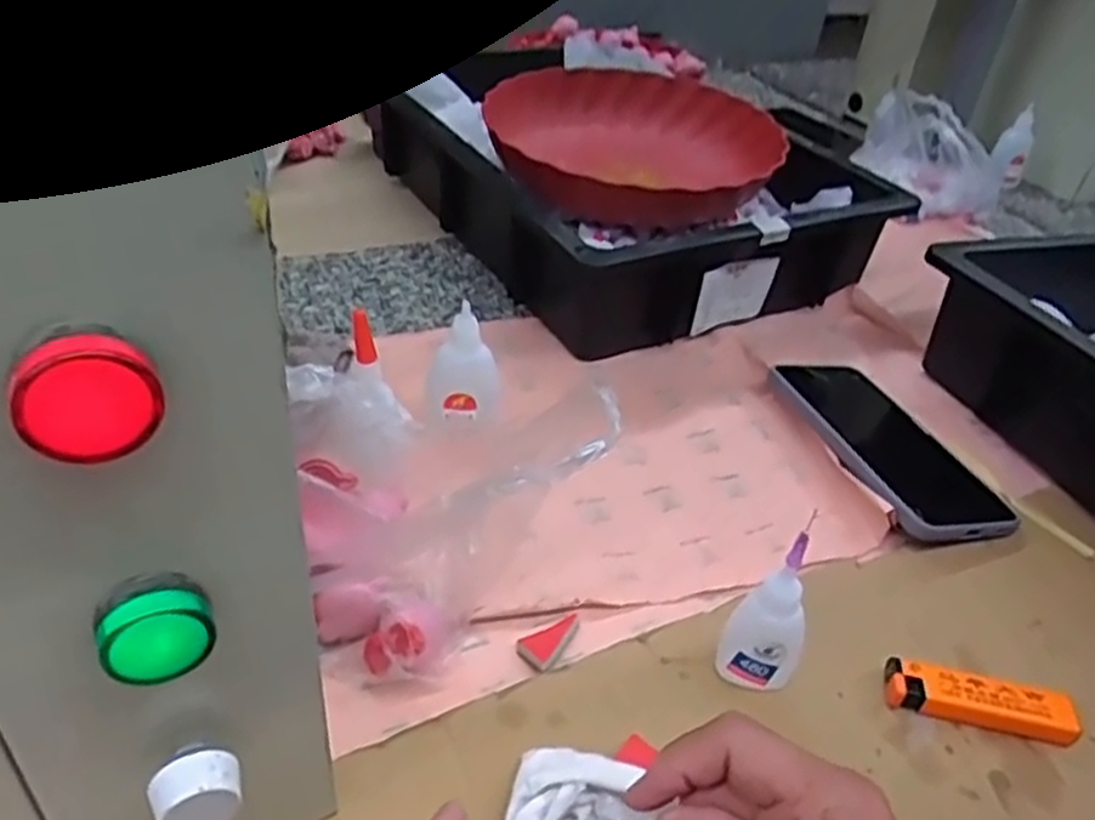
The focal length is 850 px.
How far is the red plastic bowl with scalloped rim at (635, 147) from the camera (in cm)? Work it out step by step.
Edge pixels: (482, 114), (789, 151)
Physical span parallel to the image plane ≈ 26.0 cm
Span in pixels = √((789 - 482)² + (151 - 114)²) = 309 px
Depth = focal length × physical span / span in pixels = 850 × 26.0 / 309 = 71.5 cm
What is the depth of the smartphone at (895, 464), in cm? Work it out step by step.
Edge pixels: (786, 364), (980, 538)
Physical span parallel to the image plane ≈ 16.3 cm
Span in pixels = √((980 - 786)² + (538 - 364)²) = 261 px
Depth = focal length × physical span / span in pixels = 850 × 16.3 / 261 = 53.1 cm
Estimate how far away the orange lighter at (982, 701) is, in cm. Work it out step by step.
Edge pixels: (883, 679), (1081, 723)
Physical span parallel to the image plane ≈ 9.1 cm
Span in pixels = √((1081 - 883)² + (723 - 679)²) = 203 px
Depth = focal length × physical span / span in pixels = 850 × 9.1 / 203 = 38.1 cm
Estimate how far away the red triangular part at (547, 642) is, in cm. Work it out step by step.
Edge pixels: (517, 652), (578, 621)
Physical span parallel to the image plane ≈ 3.2 cm
Span in pixels = √((578 - 517)² + (652 - 621)²) = 68 px
Depth = focal length × physical span / span in pixels = 850 × 3.2 / 68 = 40.0 cm
